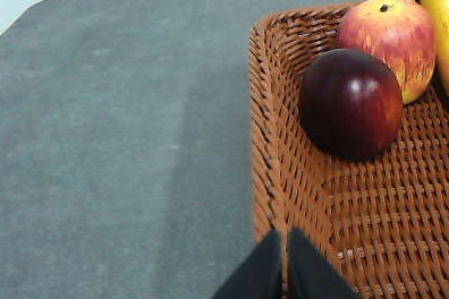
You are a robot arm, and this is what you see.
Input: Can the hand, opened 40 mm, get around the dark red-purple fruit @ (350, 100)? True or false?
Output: false
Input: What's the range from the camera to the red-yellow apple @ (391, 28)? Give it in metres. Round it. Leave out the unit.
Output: 0.33
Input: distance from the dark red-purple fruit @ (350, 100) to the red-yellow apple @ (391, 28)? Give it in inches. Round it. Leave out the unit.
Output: 3
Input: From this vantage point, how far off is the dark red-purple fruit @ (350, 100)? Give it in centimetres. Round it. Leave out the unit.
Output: 29
